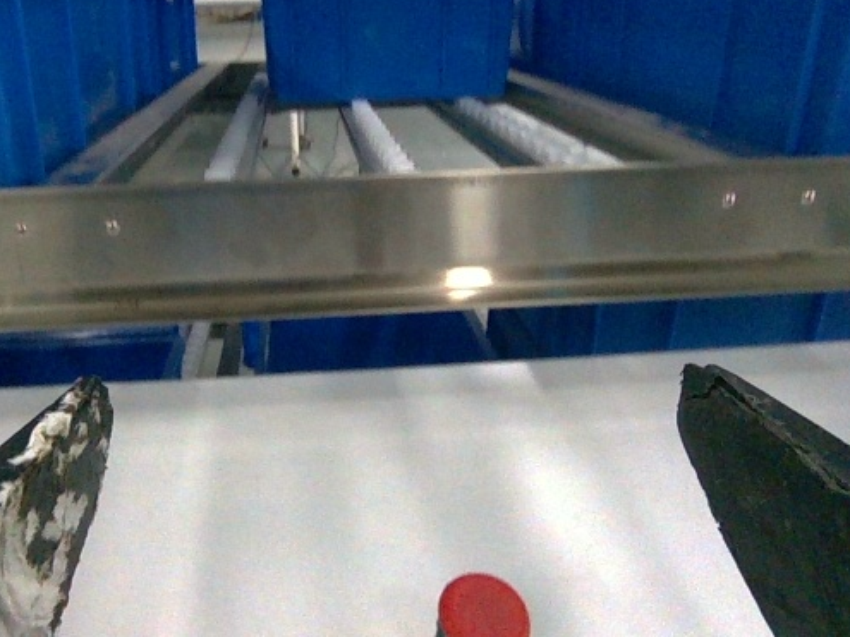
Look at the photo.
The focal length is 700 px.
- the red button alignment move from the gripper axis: right: 4.9 cm and down: 20.7 cm
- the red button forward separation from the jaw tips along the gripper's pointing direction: 9.5 cm
